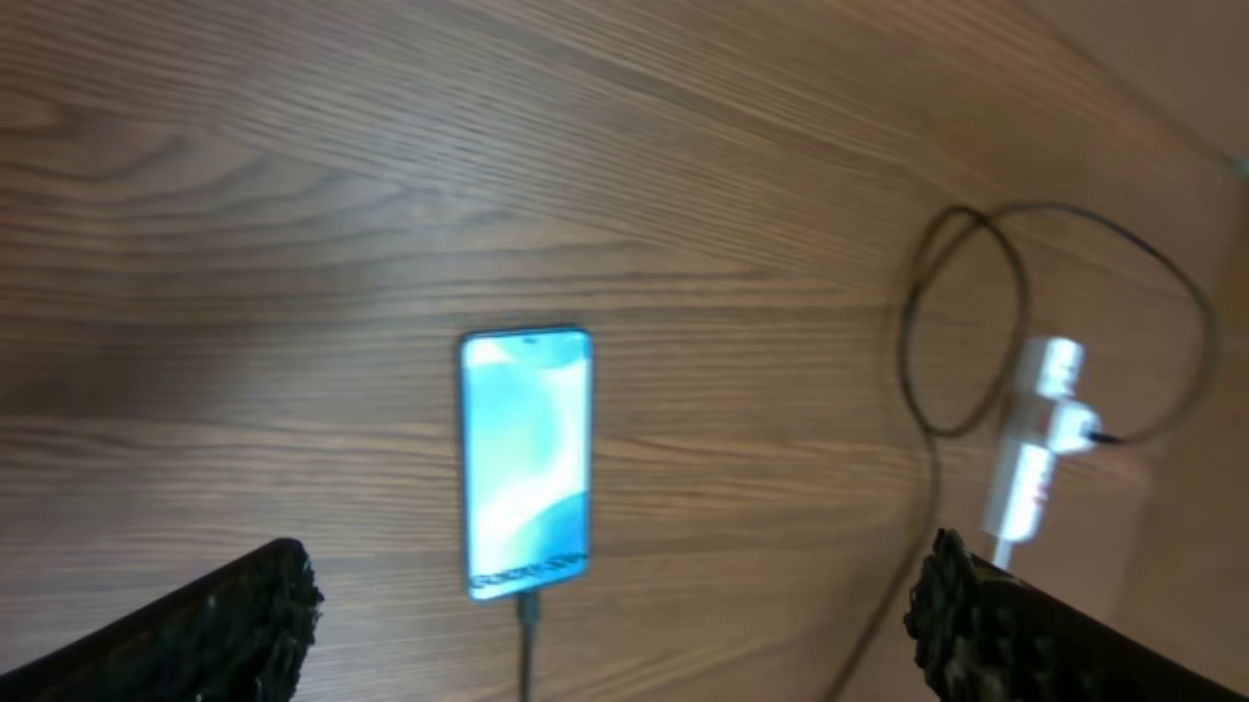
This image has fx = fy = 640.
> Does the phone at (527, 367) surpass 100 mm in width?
No.
